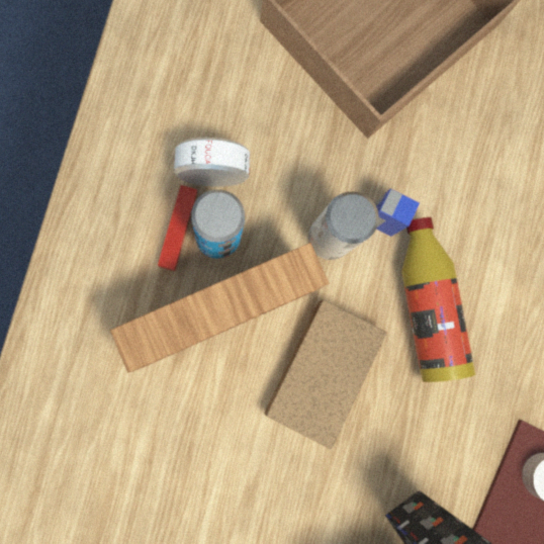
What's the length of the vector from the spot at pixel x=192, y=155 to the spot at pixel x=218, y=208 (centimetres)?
Approx. 9.3 cm

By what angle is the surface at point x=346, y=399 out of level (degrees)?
Approx. 0°

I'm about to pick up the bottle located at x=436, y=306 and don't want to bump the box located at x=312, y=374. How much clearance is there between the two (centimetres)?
Approx. 3.1 cm

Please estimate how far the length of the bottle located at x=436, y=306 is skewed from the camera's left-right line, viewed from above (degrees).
Approx. 81°

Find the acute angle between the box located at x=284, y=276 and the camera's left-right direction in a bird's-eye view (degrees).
Approx. 24°

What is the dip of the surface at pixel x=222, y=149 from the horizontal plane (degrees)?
Approx. 16°

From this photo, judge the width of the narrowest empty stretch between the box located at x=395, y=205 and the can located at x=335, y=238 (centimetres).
Approx. 2.0 cm

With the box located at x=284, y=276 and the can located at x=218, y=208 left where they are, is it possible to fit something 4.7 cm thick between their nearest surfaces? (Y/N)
N

